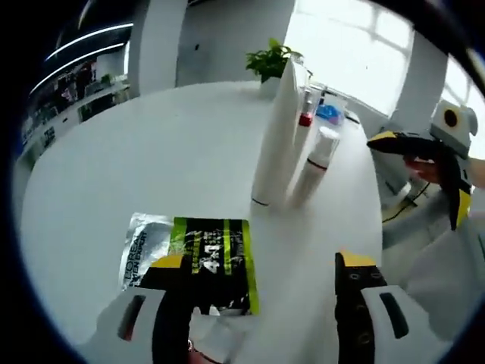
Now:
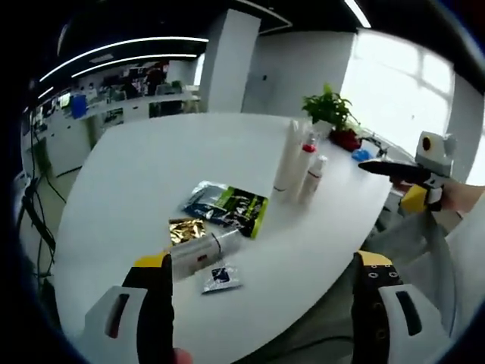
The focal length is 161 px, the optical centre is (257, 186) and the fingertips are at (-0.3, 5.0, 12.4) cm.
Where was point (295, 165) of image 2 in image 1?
[290, 155]
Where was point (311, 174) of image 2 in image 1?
[314, 163]
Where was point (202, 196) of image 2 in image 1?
[141, 255]
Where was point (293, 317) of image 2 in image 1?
out of view
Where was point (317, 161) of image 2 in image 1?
[323, 141]
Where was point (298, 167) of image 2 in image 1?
[293, 155]
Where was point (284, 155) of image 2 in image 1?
[270, 141]
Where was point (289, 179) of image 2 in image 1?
[281, 181]
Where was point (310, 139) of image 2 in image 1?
[305, 103]
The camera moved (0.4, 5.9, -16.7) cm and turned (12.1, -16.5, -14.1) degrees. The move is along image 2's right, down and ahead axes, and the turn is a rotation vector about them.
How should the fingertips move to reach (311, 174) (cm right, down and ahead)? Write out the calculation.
Match in image 1: (314, 163)
Lens distortion: small
With the camera's turn undone = (314, 163) rotated by (-12.1, 16.5, 14.1) degrees = (374, 220)
Disparity in x = 374 - 311 = 63 px
Pixels from centre = 374 - 257 = 117 px
Depth = (focal length × move right - pixels from centre × move ahead) / disparity = (161 × 0.4 - 117 × (-16.7)) / 63 = (64.4 - (-1953.9)) / 63 = 2018.3 / 63 = 32.0 cm
Right of the camera ≈ 11.1 cm
Down from the camera ≈ -2.7 cm
From the fingertips = (right, down, depth) - fingertips = (11.1, -2.7, 32.0) - (-0.3, 5.0, 12.4) = (11.4, -7.7, 19.6) cm
Would the fingertips close on that exact spot? no
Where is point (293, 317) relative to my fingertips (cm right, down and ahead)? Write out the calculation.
Match in image 1: out of view, so can't triangulate
Depth by eye ≈ 15.9 cm
Right of the camera ≈ 4.8 cm
Down from the camera ≈ 17.5 cm
From the fingertips = (right, down, depth) - fingertips = (4.8, 17.5, 15.9) - (-0.3, 5.0, 12.4) = (5.1, 12.5, 3.5) cm
Would the fingertips close on that exact spot? no
